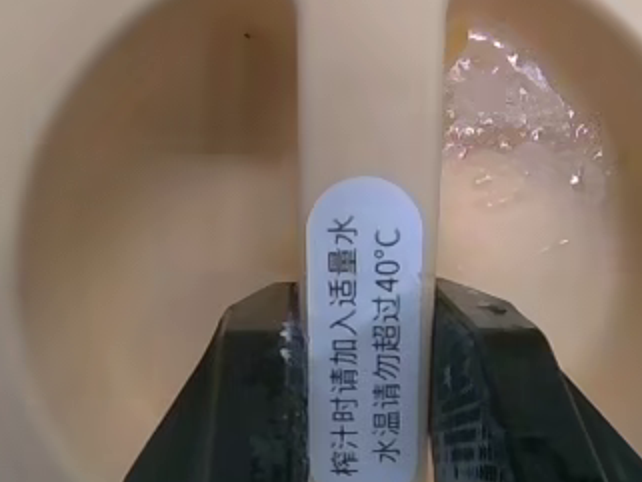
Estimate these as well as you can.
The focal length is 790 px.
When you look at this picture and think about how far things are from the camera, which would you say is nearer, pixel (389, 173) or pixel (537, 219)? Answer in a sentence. Pixel (389, 173) is closer to the camera.
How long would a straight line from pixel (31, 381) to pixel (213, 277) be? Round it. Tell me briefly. About 3cm apart.
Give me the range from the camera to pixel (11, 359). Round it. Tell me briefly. Approximately 9cm.
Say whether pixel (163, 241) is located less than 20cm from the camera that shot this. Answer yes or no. Yes
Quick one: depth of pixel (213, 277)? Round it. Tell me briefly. Roughly 11cm from the viewpoint.
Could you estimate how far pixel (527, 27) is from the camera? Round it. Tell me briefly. Around 10cm.
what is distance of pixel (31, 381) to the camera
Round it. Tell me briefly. Roughly 9cm from the viewpoint.
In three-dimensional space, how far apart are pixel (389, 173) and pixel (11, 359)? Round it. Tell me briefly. Around 5cm.
